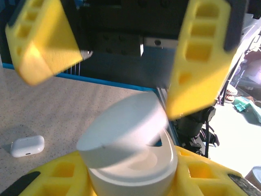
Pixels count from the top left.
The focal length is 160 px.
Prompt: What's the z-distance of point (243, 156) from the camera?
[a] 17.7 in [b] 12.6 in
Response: [a]

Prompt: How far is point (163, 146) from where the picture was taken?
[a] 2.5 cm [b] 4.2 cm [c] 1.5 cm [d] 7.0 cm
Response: [d]

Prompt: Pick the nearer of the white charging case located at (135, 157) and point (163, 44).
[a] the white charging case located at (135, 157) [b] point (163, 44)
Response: [a]

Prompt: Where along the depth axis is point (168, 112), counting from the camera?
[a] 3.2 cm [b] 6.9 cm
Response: [b]

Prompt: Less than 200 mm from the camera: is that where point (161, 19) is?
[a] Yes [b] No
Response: [a]

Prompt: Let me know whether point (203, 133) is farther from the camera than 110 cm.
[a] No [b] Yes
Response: [a]

